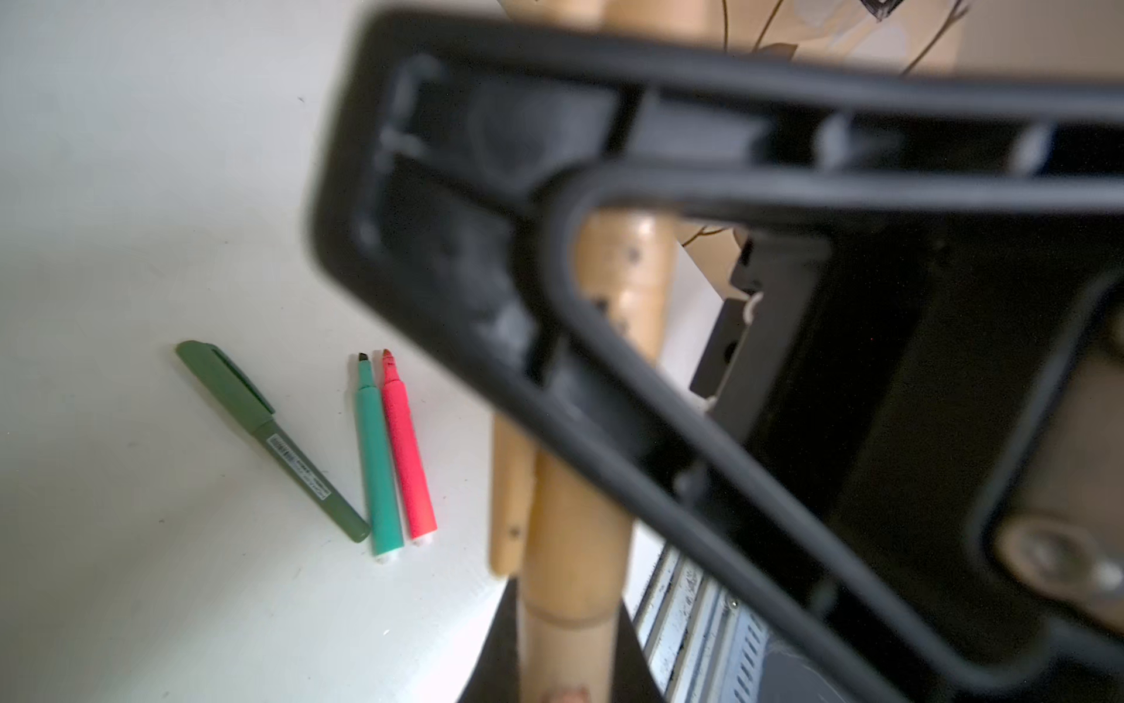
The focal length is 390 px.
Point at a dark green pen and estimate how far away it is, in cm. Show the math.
Position in the image: (212, 367)
Endpoints: (188, 340), (367, 535)
Size in pixels = sqrt((367 - 188)^2 + (535 - 340)^2) = 265 px
Actual size ≈ 13.8 cm
Distance = focal length * actual size / size in pixels = 390 * 13.8 / 265 = 20.3 cm
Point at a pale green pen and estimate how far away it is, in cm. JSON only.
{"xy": [369, 399], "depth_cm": 24.7}
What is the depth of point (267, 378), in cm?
23.1
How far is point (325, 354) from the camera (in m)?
0.26
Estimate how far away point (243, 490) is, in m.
0.20
